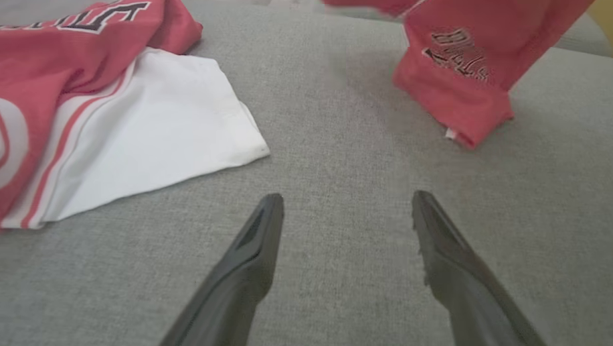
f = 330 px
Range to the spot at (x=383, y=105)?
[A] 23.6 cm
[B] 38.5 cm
[A] 23.6 cm

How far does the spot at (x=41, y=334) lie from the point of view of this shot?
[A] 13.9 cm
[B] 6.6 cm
[A] 13.9 cm

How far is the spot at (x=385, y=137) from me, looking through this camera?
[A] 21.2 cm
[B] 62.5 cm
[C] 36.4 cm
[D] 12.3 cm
[A] 21.2 cm

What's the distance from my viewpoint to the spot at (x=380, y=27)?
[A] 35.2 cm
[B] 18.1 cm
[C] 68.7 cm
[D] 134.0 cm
[A] 35.2 cm

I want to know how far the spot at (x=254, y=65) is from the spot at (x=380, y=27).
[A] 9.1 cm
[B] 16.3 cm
[B] 16.3 cm

